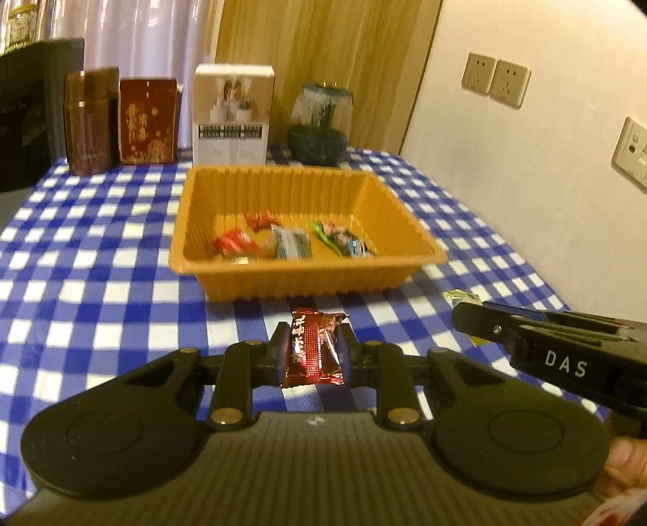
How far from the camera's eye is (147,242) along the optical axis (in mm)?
332

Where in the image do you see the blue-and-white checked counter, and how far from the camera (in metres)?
[100, 291], 0.255 metres

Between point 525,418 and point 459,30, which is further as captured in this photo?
point 459,30

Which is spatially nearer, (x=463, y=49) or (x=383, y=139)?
(x=463, y=49)

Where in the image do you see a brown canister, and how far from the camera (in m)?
(89, 121), 0.375 m

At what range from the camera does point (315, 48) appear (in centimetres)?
54.2

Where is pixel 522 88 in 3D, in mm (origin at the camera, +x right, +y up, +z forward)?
(398, 322, 413)

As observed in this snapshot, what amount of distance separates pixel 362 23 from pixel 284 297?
24.47 inches

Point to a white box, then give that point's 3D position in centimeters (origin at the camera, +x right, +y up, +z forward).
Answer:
(232, 117), at (-14.1, 23.3, 46.0)

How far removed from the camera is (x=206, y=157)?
493 mm

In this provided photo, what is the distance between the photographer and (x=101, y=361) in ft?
0.655

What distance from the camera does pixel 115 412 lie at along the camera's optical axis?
0.169 feet

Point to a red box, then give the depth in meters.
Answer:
[147, 121], 0.436 meters

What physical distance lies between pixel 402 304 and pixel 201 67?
1.604 feet

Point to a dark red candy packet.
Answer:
(311, 349)

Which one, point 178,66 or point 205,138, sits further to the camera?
point 178,66

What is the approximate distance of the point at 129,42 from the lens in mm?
919

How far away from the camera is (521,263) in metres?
0.459

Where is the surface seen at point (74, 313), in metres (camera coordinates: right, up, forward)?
(-0.239, -0.057, 0.224)

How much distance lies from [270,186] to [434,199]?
369 mm

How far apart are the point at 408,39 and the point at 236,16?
413 mm

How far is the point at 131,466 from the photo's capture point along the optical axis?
0.125ft
